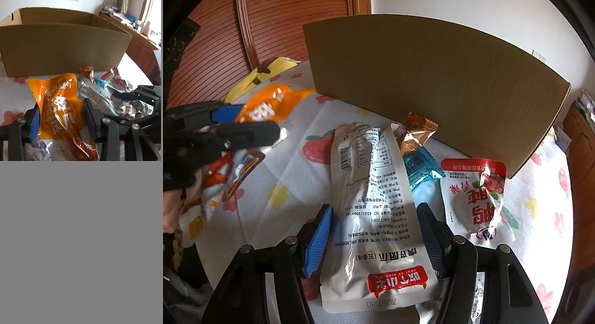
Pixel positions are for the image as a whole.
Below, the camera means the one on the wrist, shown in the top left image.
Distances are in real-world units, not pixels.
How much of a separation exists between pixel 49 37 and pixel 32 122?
0.136 metres

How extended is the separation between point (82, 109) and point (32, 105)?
0.338 ft

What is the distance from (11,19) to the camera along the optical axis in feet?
0.558

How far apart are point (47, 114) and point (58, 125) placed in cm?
1.5

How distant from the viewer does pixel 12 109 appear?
5.62 inches

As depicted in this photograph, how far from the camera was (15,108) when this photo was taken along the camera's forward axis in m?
0.146

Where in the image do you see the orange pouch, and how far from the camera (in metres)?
[60, 105], 0.100 metres

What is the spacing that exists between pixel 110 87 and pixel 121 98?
0.042 meters

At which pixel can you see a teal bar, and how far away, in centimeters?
[101,82], 22.6 centimeters

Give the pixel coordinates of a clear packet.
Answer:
(42, 154)

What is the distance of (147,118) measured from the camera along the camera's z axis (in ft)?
0.405

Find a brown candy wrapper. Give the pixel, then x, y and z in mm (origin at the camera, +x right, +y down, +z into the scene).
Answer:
(87, 70), at (16, -23, 234)

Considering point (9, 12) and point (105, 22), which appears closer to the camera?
point (105, 22)

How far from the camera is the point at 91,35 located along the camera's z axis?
18.0 cm

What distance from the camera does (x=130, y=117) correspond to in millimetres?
183

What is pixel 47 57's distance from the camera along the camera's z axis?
0.606 ft

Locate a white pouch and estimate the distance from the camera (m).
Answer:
[97, 95], 0.189 m

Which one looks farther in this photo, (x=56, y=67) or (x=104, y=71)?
(x=104, y=71)

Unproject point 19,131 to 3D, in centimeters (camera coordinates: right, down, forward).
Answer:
(-4.1, 3.7, 5.7)

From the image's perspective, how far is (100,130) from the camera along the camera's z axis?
0.225ft

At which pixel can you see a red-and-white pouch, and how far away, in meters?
(117, 79), 0.250 meters

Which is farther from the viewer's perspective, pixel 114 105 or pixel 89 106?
pixel 114 105

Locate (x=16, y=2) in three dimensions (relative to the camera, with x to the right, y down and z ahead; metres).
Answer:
(-0.964, -1.255, 1.041)
